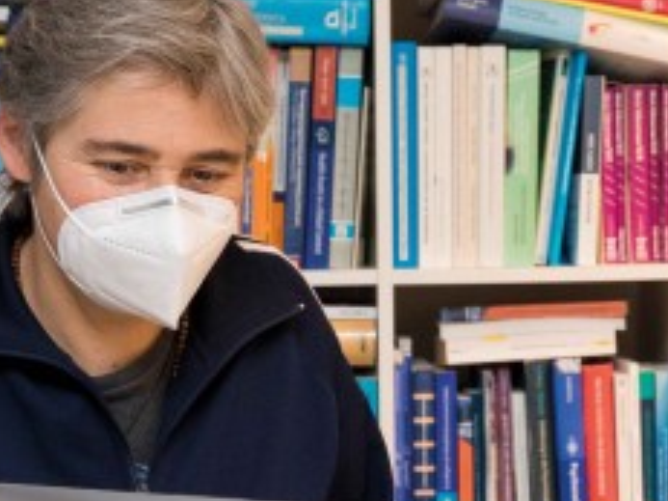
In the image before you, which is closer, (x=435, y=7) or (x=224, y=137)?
(x=224, y=137)

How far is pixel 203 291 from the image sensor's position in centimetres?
192

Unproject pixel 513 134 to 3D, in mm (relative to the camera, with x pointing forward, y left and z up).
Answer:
(2736, -262, 170)

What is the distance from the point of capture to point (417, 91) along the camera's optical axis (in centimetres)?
272

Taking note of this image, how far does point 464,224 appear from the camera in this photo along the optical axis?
2.73 metres

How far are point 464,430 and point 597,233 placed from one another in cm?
35

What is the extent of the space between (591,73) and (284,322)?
42.2 inches

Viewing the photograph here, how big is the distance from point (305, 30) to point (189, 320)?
2.96 ft

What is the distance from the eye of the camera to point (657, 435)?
2.76 m

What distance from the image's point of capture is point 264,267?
196 cm

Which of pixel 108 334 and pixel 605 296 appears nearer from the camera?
pixel 108 334

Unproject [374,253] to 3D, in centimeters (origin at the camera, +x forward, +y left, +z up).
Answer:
(278, -6, 0)

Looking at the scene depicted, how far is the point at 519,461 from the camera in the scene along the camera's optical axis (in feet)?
9.02

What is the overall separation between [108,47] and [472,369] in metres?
1.26

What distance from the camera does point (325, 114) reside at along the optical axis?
2.74 m

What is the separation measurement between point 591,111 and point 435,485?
0.59 meters

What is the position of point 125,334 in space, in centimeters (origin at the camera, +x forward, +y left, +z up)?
(189, 20, -8)

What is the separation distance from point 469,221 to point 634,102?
0.30 m

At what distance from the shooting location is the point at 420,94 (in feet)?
8.93

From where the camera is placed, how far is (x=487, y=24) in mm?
2698
